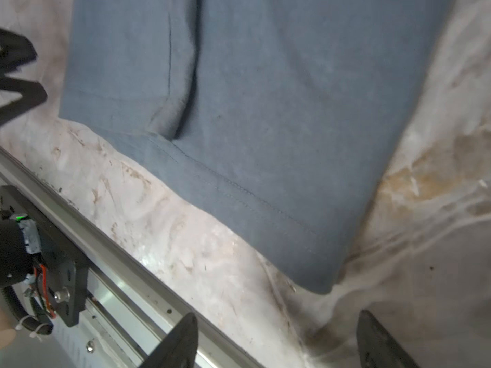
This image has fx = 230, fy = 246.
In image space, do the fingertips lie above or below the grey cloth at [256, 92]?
below
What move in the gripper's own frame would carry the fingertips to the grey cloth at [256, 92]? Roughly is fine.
1 centimeter left, 8 centimeters up, 5 centimeters forward
